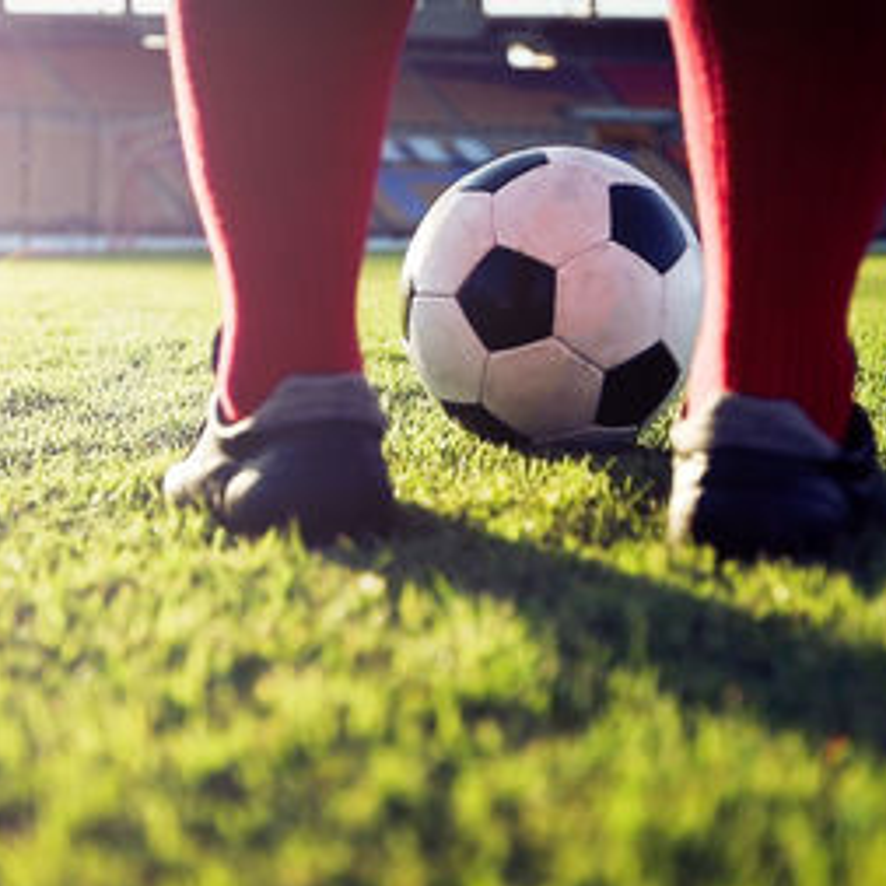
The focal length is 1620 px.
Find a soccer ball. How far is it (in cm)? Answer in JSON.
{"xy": [551, 299], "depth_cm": 113.3}
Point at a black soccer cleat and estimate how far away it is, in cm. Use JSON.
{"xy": [772, 481], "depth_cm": 83.3}
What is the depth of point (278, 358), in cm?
90.3
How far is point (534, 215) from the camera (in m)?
1.148
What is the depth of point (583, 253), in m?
1.140
